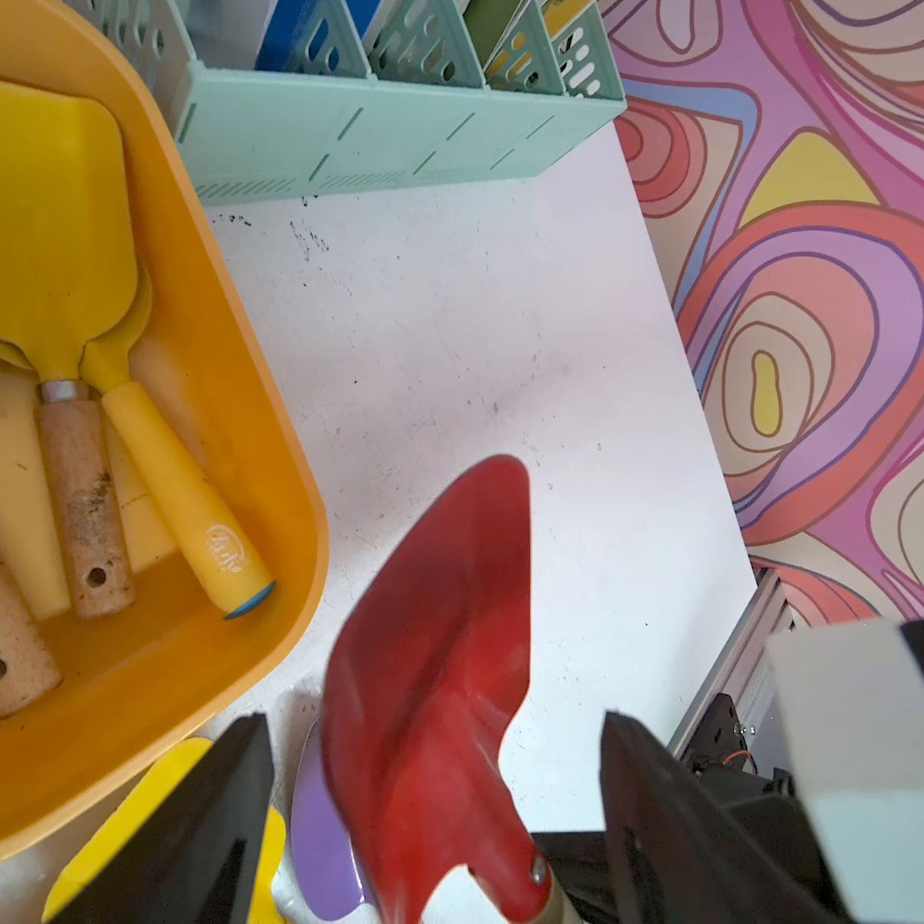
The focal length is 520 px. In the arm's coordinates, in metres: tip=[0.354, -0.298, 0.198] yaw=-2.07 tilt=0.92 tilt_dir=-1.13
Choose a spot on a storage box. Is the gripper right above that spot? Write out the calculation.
Storage box: pixel (251, 664)
Going straight down, the gripper lands at: (219, 663)
Offset right in the picture ≈ 0.008 m
Offset up in the picture ≈ 0.000 m
Picture right, in the arm's axes = (cos(yaw), sin(yaw)) = (cos(-2.07), sin(-2.07)) = (-0.479, -0.878)
Picture up, in the arm's axes = (-sin(yaw), cos(yaw)) = (0.878, -0.479)
Move = offset right * picture right + offset up * picture up = 0.008 * (-0.479, -0.878) + 0.000 * (0.878, -0.479) = (-0.004, -0.007) m
Goal = tip + move = (0.354, -0.298) + (-0.004, -0.007) = (0.350, -0.305) m
Distance to move = sqrt((-0.004)^2 + (-0.007)^2) = 0.008 m
Lined up (within 0.02 m)? 0.008 < 0.02, so yes
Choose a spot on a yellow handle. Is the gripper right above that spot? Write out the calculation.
Yellow handle: pixel (172, 479)
Going straight down, the gripper lands at: (219, 663)
Offset right in the picture ≈ -0.020 m
Offset up in the picture ≈ 0.066 m
Picture right, in the arm's axes = (cos(yaw), sin(yaw)) = (cos(-2.07), sin(-2.07)) = (-0.479, -0.878)
Picture up, in the arm's axes = (-sin(yaw), cos(yaw)) = (0.878, -0.479)
Move = offset right * picture right + offset up * picture up = -0.020 * (-0.479, -0.878) + 0.066 * (0.878, -0.479) = (0.068, -0.014) m
Goal = tip + move = (0.354, -0.298) + (0.068, -0.014) = (0.422, -0.312) m
Distance to move = sqrt(0.068^2 + (-0.014)^2) = 0.069 m
Lined up (within 0.02 m)? 0.069 >= 0.02, so no
